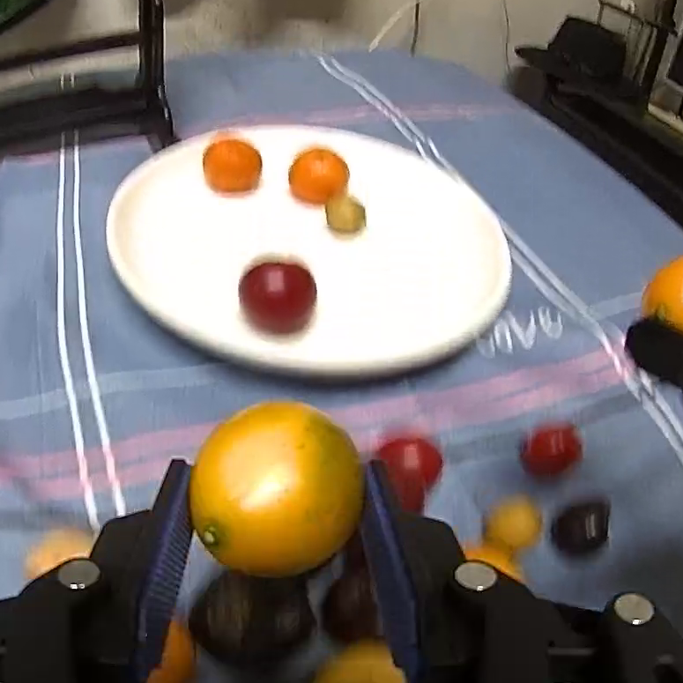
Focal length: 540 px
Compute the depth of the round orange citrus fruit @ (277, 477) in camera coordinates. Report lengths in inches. 4 in
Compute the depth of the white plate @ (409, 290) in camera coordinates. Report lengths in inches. 13 in
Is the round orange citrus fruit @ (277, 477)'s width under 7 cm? Yes
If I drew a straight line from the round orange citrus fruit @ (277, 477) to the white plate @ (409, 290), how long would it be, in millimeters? 252 mm
